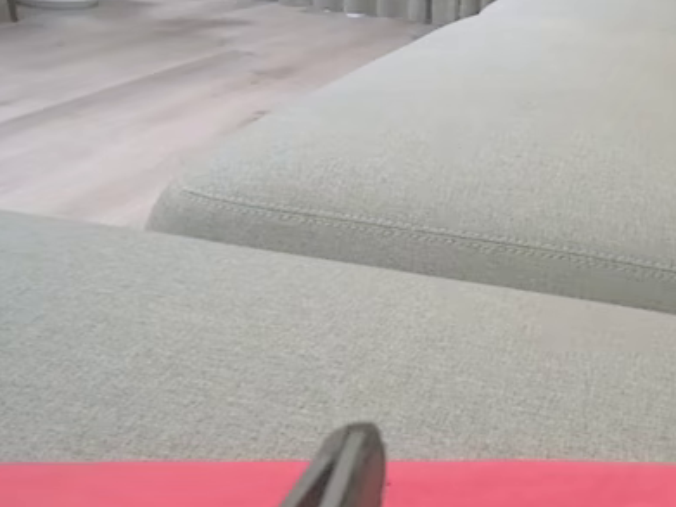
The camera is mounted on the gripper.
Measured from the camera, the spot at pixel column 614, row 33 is 1.37 m away.
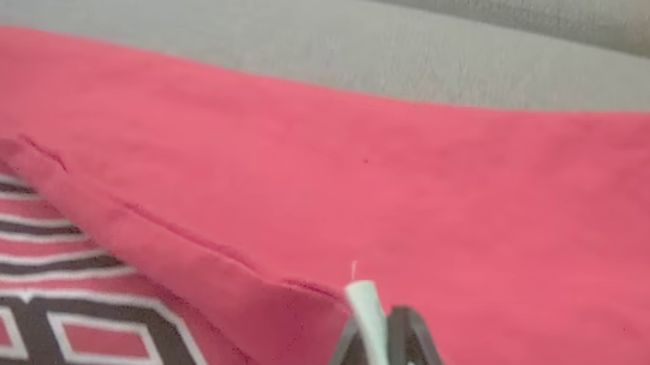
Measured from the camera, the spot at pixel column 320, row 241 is 0.16 m away.
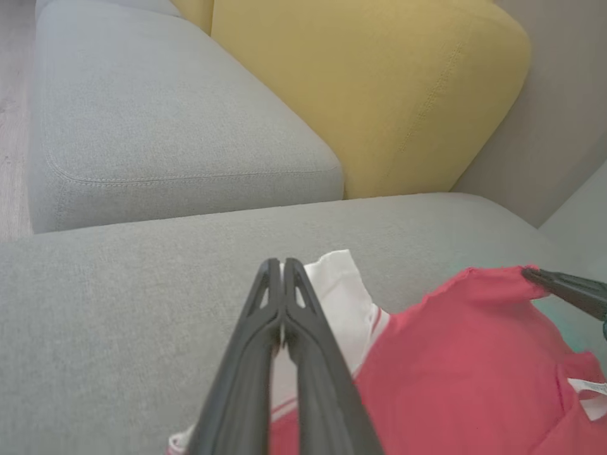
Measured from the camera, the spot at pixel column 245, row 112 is 0.64 m away.
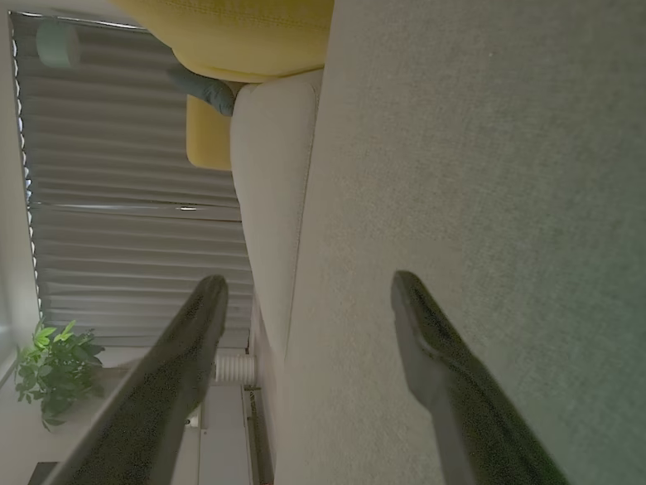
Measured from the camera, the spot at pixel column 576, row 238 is 0.12 m away.
